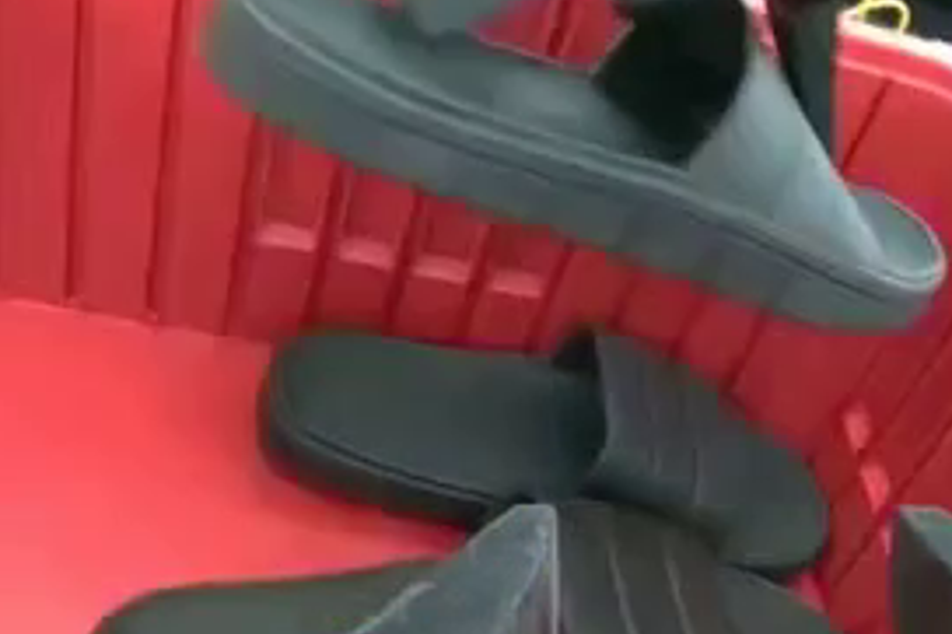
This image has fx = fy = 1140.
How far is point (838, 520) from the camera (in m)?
0.473
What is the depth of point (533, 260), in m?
0.469
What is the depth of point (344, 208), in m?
0.444
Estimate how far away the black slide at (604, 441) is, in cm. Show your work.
True size: about 22.5 cm
Edge pixels: (268, 386), (807, 475)
Apparent size = sqrt((807 - 268)^2 + (475 - 386)^2) = 546 px
Depth = focal length * true size / apparent size = 1140 * 22.5 / 546 = 47.0 cm
